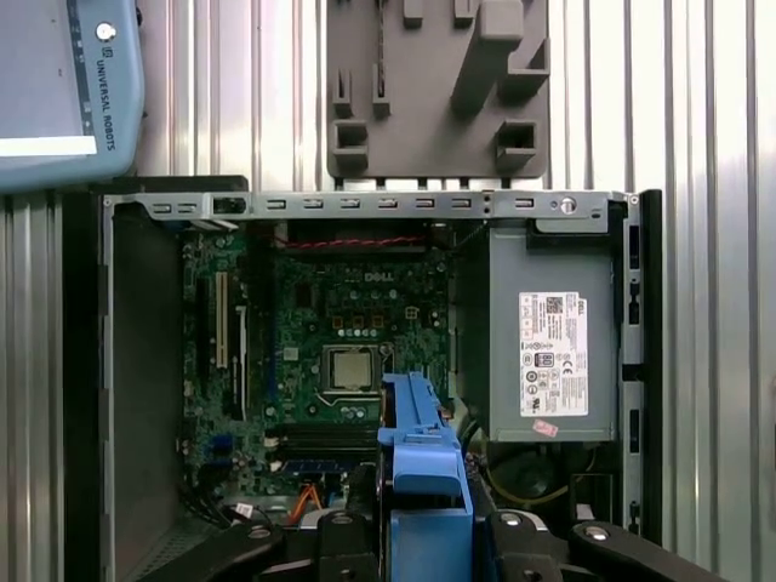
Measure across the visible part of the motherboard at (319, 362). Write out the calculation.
True span ≈ 24.2 cm
Edges: (184, 362), (449, 362)
Apparent span = 449 - 184 = 265 px
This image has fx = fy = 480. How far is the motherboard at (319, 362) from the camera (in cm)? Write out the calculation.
Depth = focal length × true span / apparent span = 480 × 24.2 / 265 = 43.8 cm
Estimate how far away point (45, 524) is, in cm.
45.9
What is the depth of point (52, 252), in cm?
45.8
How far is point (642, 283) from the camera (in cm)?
28.9
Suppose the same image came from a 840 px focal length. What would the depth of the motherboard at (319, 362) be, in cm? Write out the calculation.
Depth = focal length × true span / apparent span = 840 × 24.2 / 265 = 76.7 cm
